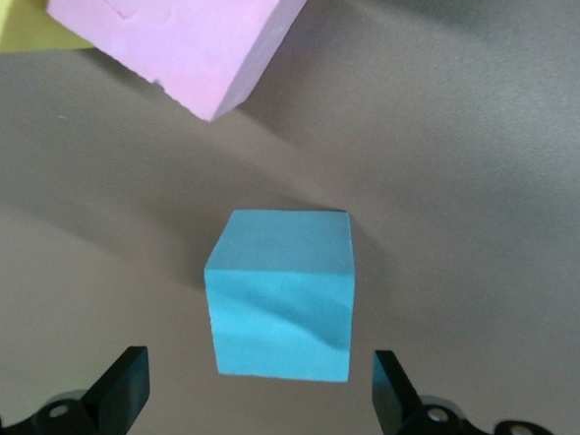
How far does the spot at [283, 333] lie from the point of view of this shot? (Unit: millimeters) 162 millimeters from the camera.
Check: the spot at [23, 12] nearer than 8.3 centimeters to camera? No
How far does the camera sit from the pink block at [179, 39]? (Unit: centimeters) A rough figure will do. Looks like 12 centimeters.
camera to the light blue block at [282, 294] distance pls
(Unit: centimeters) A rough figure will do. Somewhere near 15 centimeters.
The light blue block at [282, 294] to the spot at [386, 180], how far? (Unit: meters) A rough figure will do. Around 0.08 meters, point to point.
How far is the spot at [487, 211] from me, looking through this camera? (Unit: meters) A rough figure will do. I'd say 0.19 meters.
